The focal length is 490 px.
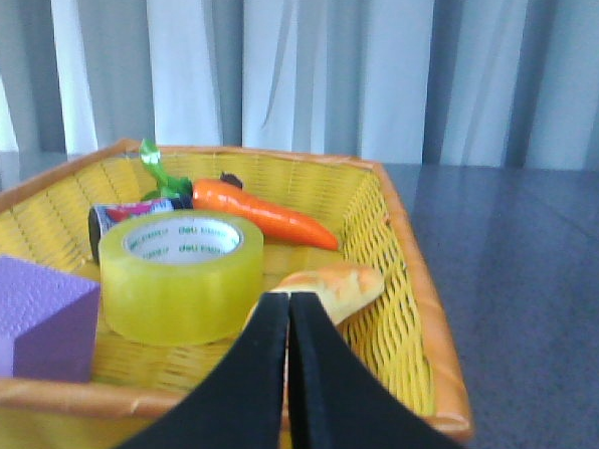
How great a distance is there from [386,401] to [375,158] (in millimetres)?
708

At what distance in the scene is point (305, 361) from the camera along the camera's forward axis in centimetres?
8.4

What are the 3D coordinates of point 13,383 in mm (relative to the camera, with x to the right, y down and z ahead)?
(-103, 57, 179)

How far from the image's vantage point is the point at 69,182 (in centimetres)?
41.8

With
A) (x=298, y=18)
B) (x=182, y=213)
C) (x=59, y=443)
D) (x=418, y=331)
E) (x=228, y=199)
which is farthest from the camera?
(x=298, y=18)

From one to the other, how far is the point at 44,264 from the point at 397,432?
360 millimetres

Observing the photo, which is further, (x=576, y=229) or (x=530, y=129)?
(x=530, y=129)

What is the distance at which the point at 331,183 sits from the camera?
0.52 metres

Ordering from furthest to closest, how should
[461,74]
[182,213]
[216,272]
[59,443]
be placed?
[461,74], [182,213], [216,272], [59,443]

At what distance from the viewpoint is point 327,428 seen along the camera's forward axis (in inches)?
2.50

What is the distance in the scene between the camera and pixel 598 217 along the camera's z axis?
0.58m

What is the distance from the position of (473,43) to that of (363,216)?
0.40m

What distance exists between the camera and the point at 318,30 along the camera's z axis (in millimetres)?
692

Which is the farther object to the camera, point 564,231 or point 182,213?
point 564,231

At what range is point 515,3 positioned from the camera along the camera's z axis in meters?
0.67

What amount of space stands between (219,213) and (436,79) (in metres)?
0.48

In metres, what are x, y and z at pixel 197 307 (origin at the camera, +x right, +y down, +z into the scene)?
(-0.062, 0.051, 0.303)

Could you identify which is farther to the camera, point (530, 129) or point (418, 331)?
point (530, 129)

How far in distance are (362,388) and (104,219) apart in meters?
0.35

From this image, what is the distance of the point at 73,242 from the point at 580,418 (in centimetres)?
36.9

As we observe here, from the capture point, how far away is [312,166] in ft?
1.72

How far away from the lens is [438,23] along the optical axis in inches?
27.36

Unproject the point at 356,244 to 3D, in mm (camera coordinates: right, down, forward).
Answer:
(48, 17, 417)
